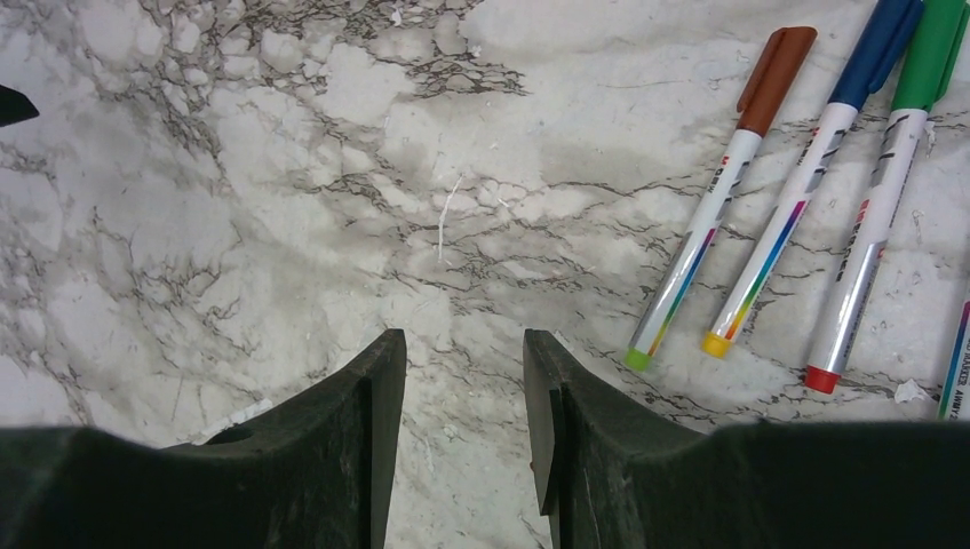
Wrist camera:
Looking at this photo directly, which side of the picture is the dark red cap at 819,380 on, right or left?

Right.

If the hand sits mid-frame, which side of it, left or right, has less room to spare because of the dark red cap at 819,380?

Right.

